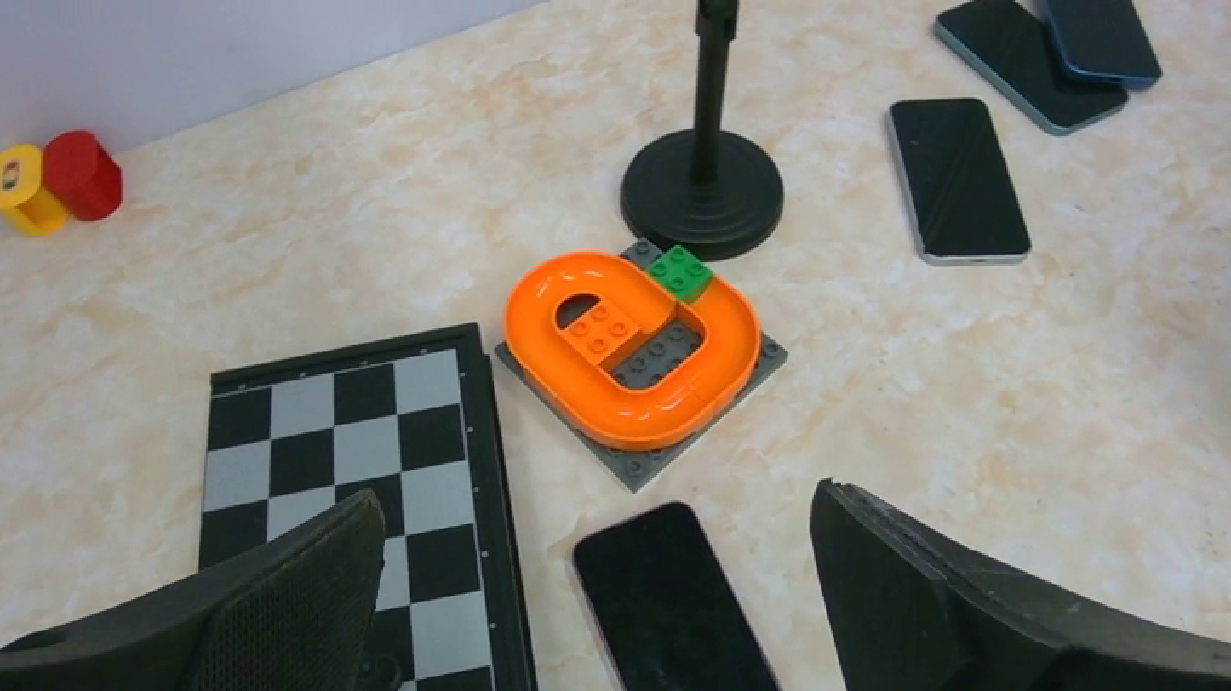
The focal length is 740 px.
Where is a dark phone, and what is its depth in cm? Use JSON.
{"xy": [690, 656], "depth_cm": 36.6}
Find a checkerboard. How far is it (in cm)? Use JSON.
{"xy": [429, 496], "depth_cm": 38.1}
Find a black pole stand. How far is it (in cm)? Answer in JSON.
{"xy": [702, 188], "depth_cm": 49.8}
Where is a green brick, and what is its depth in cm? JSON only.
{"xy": [681, 273], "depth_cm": 45.1}
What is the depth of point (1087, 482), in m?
0.403
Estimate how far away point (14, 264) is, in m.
0.529
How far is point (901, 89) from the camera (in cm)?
56.0
